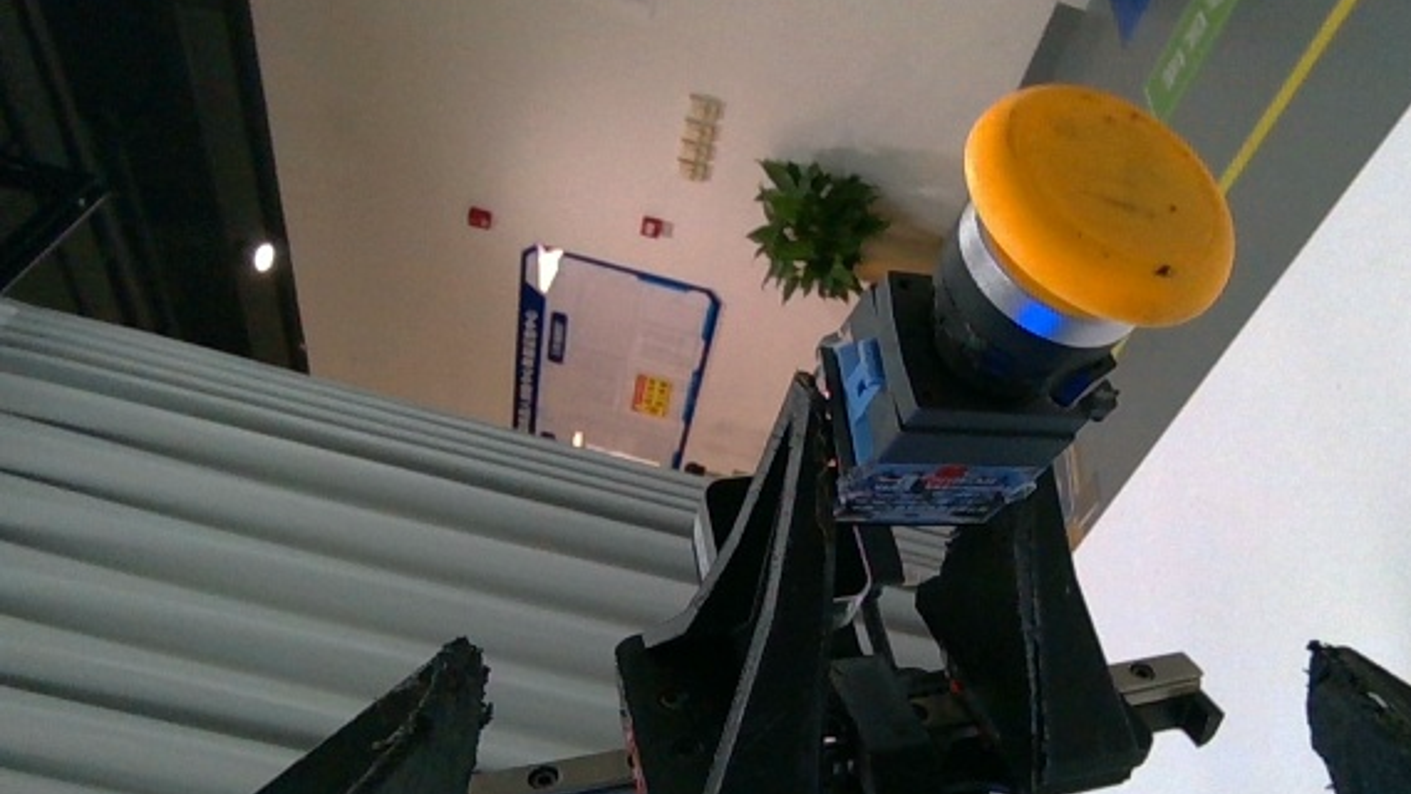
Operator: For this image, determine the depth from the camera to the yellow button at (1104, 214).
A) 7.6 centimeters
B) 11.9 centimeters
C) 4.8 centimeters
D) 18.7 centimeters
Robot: B)
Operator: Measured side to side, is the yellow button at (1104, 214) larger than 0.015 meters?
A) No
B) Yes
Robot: B)
